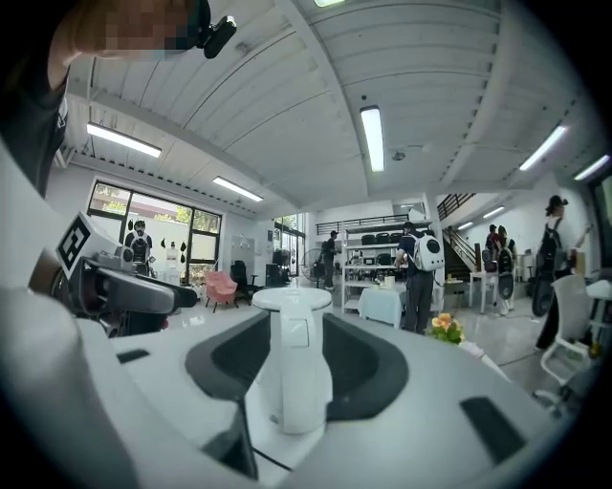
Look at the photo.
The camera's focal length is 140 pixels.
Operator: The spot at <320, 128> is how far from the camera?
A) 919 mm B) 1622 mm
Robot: B) 1622 mm
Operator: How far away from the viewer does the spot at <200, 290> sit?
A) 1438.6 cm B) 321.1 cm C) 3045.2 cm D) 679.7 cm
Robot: B) 321.1 cm
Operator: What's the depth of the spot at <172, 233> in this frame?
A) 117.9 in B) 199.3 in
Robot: A) 117.9 in
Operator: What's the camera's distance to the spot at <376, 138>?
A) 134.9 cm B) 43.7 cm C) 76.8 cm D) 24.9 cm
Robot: A) 134.9 cm
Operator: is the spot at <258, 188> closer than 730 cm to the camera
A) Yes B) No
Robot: A) Yes
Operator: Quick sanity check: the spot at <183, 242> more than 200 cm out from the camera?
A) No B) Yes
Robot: B) Yes
